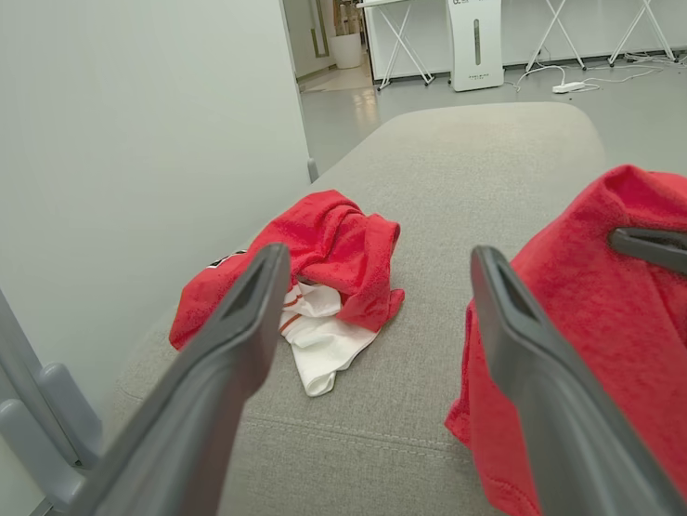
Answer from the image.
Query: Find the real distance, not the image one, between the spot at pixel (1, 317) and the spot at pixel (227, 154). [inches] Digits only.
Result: 21.0
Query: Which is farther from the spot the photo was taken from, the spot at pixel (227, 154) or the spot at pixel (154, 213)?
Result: spot at pixel (227, 154)
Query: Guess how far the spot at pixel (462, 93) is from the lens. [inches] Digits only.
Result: 108.0
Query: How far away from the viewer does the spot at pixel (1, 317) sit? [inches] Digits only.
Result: 22.5
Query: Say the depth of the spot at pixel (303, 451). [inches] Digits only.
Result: 13.7
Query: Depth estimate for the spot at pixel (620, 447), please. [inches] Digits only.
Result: 2.5
